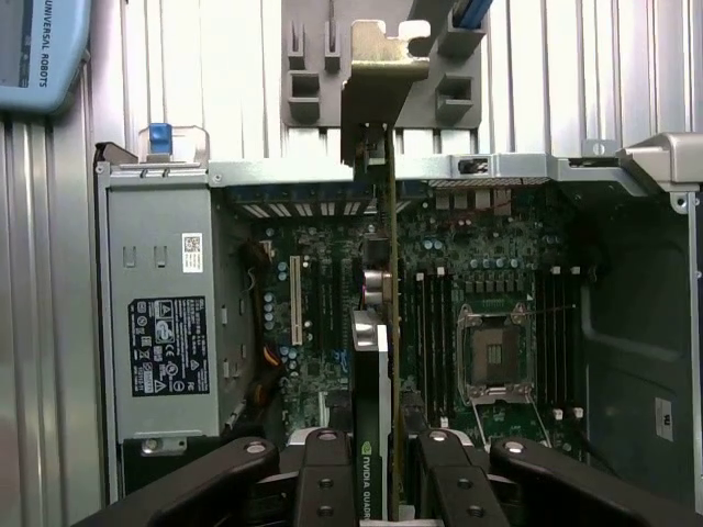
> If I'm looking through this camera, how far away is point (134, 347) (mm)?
It's roughly 277 millimetres from the lens.
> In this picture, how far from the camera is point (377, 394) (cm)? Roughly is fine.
The depth is 13 centimetres.
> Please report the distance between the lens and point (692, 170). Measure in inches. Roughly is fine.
11 inches.
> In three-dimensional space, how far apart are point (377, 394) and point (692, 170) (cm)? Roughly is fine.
Roughly 30 centimetres.
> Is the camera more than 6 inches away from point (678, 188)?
yes
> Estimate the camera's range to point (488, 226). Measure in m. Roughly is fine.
Its depth is about 0.43 metres.
